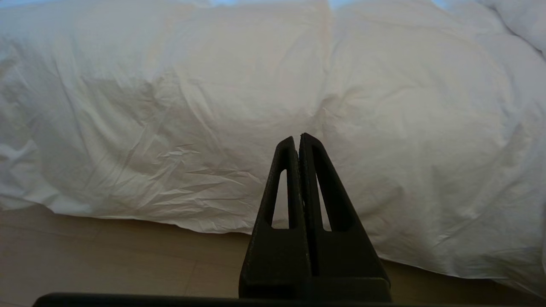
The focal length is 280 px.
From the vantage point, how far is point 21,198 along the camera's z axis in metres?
0.65

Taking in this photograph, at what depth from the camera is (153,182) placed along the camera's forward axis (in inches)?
23.41

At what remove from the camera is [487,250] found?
0.53 m

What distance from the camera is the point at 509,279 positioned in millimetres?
554

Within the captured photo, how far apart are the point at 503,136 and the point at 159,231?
2.969 feet

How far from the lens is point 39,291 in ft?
2.48

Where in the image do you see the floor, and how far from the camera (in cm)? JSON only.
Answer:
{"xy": [106, 259], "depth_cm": 82.7}

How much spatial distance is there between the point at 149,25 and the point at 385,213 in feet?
1.96

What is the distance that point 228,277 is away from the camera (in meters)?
0.81

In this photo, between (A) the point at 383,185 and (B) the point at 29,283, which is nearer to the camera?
(A) the point at 383,185

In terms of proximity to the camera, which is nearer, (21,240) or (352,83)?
(352,83)

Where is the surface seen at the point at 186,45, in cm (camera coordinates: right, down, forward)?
(-16.7, -21.5, 53.6)

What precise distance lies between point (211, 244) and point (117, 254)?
0.916ft

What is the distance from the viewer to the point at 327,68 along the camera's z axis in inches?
19.73

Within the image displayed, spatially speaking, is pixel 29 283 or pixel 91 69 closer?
pixel 91 69

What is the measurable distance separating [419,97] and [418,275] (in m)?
0.60

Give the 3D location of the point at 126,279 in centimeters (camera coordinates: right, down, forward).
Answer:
(-41.5, 34.3, 78.9)

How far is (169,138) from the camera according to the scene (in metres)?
0.54
